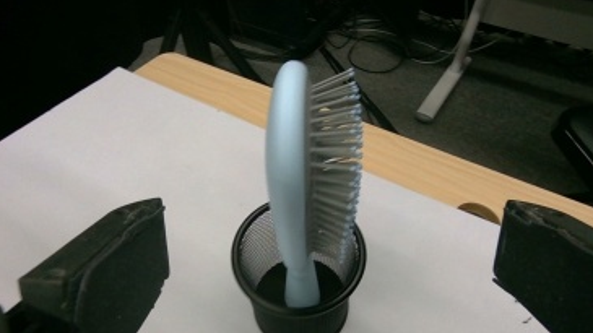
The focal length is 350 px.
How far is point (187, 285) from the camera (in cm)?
32.5
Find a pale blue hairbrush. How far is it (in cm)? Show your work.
Pixel: (304, 182)
Edge pixels: (268, 183), (358, 183)
Apparent size = 358 - 268 = 90 px
Actual size ≈ 3.8 cm
Distance from the camera = focal length × actual size / apparent size = 350 × 3.8 / 90 = 14.8 cm
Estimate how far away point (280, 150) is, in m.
0.133
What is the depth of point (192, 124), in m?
0.461
